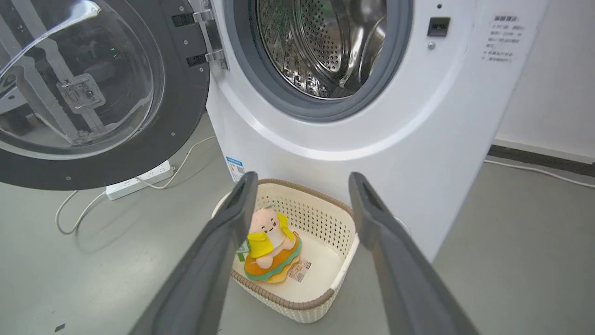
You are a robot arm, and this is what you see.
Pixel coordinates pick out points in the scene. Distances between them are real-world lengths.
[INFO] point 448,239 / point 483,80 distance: 45.0 centimetres
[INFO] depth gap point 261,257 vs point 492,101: 20.9 centimetres
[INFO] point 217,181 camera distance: 85.9 centimetres
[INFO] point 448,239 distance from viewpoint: 56.7 centimetres
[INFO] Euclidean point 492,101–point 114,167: 65.0 centimetres
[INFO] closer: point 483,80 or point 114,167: Point 483,80
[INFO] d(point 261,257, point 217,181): 46.1 centimetres
